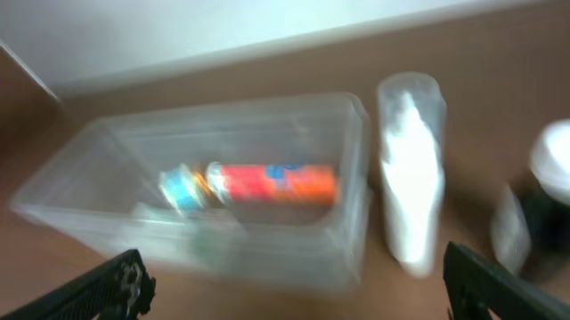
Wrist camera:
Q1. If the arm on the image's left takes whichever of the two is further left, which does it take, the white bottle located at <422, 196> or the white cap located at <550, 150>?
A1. The white bottle.

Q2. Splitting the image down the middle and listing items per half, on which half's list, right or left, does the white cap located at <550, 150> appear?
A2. Right.

